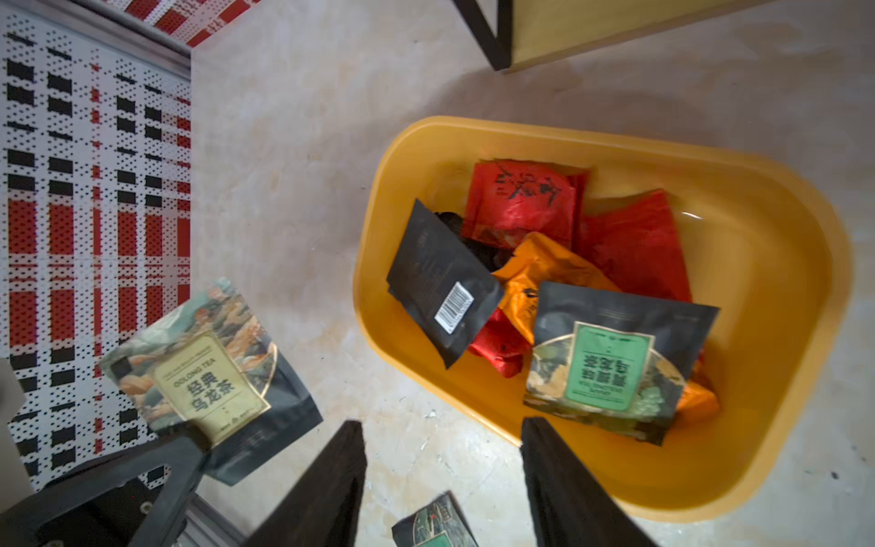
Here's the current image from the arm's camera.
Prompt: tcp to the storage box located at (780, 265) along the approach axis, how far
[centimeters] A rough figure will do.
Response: 8 centimeters

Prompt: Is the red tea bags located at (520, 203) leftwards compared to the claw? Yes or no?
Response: no

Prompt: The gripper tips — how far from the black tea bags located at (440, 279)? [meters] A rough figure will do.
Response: 0.13 meters

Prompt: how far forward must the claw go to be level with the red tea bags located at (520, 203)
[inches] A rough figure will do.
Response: 6 inches

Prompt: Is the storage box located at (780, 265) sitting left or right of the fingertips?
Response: right

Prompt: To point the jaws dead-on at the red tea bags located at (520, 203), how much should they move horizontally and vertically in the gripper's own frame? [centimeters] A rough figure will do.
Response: 5 centimeters right, then 3 centimeters up

